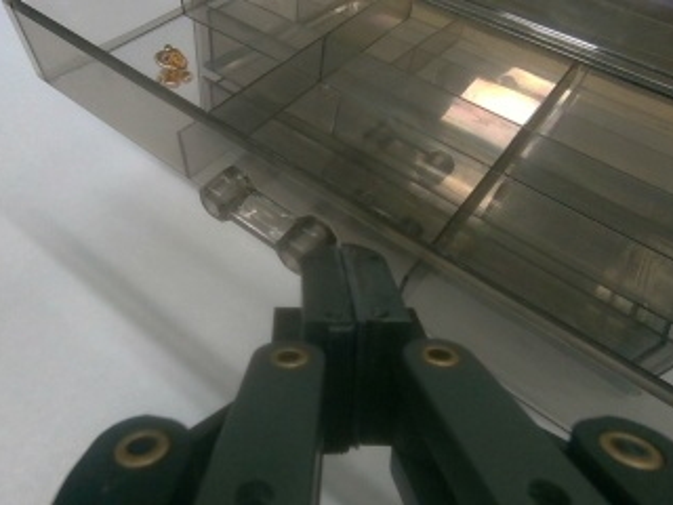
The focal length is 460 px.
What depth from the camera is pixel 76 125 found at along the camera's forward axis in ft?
0.79

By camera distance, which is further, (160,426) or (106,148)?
(106,148)

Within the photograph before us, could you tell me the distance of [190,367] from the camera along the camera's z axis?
0.554ft

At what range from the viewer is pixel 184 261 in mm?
197

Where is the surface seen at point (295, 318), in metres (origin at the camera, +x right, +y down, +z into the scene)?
(-0.008, 0.013, 0.087)

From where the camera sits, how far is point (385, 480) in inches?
6.04

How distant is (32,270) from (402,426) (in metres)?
0.18

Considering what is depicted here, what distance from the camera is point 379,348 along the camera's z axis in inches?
3.09

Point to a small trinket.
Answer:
(171,64)

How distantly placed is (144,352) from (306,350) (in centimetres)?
12.1

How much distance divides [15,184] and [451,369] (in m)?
0.23

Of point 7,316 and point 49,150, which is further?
point 49,150

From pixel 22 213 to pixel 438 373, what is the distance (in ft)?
0.69

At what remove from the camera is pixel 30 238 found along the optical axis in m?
0.19

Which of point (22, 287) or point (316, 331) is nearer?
point (316, 331)

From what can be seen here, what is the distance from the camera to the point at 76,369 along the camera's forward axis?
0.16 meters

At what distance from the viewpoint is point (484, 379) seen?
67 millimetres

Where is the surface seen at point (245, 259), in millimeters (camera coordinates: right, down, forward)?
(-41, 3, 201)
